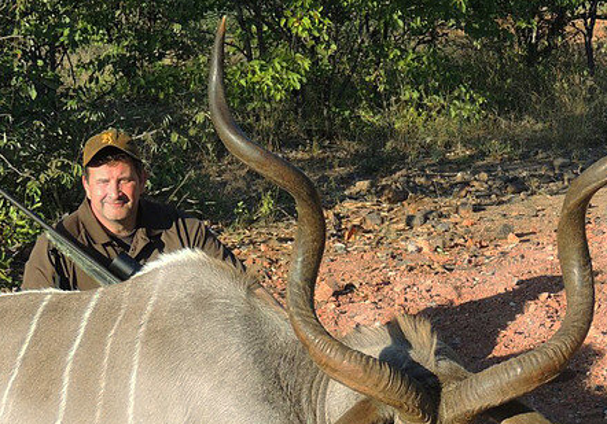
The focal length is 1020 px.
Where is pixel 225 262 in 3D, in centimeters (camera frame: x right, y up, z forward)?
(-34, -22, 441)

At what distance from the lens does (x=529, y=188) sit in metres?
8.61

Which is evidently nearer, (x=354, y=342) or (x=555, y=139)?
(x=354, y=342)

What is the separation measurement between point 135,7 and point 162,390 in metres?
4.46

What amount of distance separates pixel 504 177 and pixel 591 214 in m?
1.43

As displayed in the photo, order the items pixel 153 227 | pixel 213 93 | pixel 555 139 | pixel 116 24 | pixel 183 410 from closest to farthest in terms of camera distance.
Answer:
1. pixel 213 93
2. pixel 183 410
3. pixel 153 227
4. pixel 116 24
5. pixel 555 139

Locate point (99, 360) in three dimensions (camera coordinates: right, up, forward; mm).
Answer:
(-846, -616, 4200)

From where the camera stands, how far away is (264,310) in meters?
4.22

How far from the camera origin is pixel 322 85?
1007cm

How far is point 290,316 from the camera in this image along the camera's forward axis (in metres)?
3.61

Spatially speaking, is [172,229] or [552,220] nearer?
[172,229]

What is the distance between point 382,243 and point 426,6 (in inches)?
103

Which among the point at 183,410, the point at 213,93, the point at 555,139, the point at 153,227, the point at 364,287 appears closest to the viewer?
the point at 213,93

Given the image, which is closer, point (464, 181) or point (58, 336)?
point (58, 336)

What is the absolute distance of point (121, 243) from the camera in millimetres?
5053

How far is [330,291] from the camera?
6.45m

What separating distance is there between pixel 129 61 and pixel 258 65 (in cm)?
102

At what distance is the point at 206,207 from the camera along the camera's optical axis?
8.16 metres

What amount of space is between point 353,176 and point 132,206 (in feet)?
15.1

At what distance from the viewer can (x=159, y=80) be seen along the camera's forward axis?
26.6 feet

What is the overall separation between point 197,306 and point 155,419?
1.59 feet

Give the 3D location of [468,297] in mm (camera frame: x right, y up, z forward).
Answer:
(1005, -518, 6259)

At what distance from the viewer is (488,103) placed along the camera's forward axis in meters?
10.7
